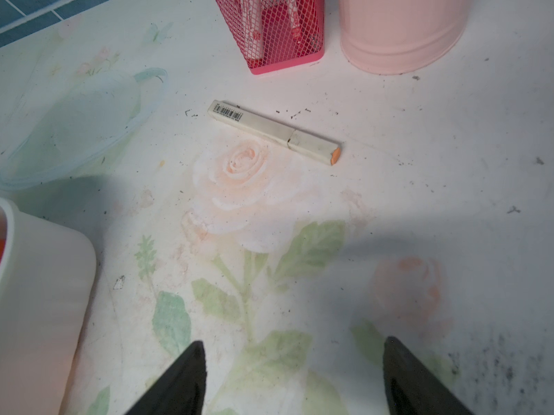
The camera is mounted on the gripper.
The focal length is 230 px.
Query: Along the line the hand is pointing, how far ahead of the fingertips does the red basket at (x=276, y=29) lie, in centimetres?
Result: About 16.7cm, forward only.
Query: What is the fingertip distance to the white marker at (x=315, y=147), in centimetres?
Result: 12.5cm, roughly.
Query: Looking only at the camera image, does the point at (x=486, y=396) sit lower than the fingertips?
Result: Yes.
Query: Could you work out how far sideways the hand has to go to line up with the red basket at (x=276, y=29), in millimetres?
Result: Probably 11mm left.
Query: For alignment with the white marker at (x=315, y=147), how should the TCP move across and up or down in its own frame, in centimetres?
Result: You'd move 1.9cm right and 5.2cm up.
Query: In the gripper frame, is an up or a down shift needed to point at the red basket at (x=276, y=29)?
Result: Move the gripper up.
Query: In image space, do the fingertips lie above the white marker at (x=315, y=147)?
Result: No.
